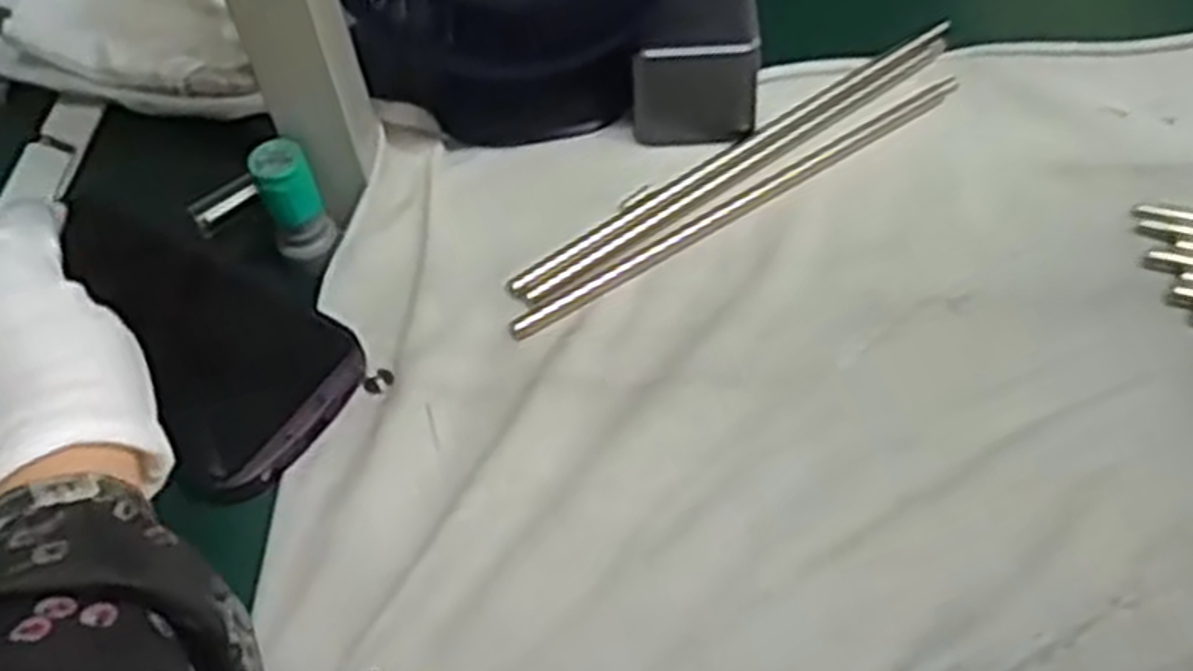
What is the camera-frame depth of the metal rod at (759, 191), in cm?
47.0
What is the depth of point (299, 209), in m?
0.437
